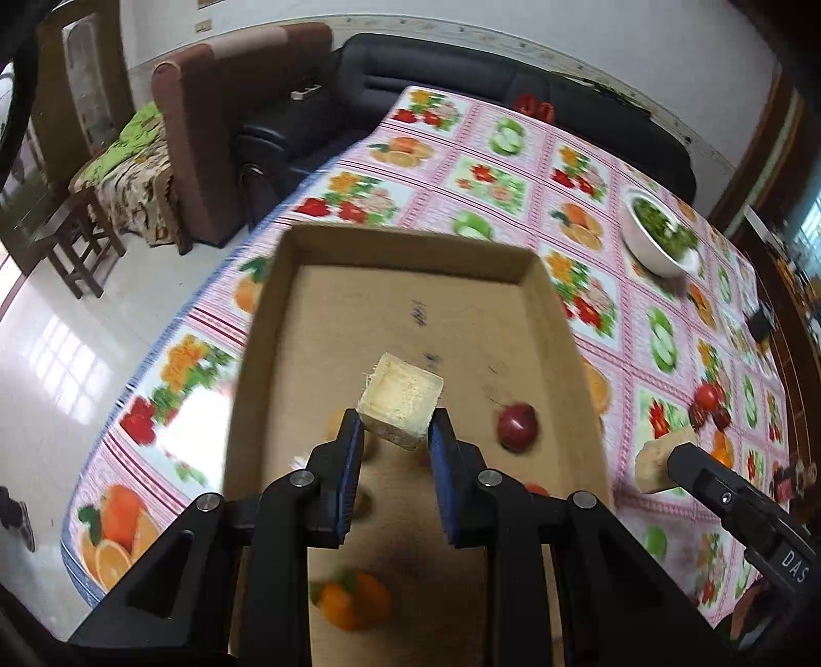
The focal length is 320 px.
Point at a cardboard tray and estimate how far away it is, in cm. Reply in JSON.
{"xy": [411, 257], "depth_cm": 24.2}
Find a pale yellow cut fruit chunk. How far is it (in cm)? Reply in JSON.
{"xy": [402, 401], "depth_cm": 10.8}
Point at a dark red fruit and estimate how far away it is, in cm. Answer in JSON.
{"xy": [517, 427], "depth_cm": 17.0}
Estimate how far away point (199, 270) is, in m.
1.216
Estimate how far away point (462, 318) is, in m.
0.233
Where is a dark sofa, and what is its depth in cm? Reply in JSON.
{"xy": [513, 87], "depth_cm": 95.1}
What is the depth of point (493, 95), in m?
1.010
